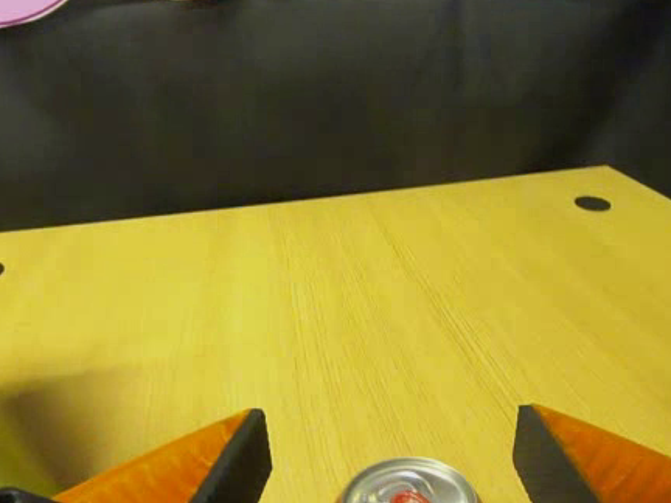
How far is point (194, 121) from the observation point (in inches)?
24.79

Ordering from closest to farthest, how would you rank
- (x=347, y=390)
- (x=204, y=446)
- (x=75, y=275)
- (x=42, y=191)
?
(x=204, y=446) → (x=347, y=390) → (x=75, y=275) → (x=42, y=191)

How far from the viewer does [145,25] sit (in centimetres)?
54.7

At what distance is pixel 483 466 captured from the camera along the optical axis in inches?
10.21

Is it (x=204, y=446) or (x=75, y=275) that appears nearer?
(x=204, y=446)

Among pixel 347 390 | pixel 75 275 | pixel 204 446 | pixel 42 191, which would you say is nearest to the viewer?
pixel 204 446

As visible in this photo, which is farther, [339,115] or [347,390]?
[339,115]

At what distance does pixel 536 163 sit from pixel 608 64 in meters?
0.214

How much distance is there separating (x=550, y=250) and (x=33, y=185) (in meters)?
0.692

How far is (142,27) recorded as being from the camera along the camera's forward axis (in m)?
0.547

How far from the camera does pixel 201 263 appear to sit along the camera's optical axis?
19.69 inches

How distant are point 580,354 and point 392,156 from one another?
1.501 ft

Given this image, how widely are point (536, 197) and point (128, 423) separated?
54.0 centimetres

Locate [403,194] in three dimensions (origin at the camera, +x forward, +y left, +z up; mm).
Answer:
(633, -88, 84)

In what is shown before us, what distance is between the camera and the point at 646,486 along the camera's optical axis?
85 mm

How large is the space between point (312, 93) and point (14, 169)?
0.461 meters

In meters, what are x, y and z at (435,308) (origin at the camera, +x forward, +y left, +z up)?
(0.406, -0.083, -0.055)

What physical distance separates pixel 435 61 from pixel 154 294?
0.504 m

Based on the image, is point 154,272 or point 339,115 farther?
point 339,115

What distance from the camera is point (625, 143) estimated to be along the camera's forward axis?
2.167ft

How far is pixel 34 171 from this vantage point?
0.612 meters

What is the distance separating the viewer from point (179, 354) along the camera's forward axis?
1.217 feet

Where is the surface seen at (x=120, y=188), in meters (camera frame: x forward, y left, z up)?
(0.655, 0.312, 0.094)
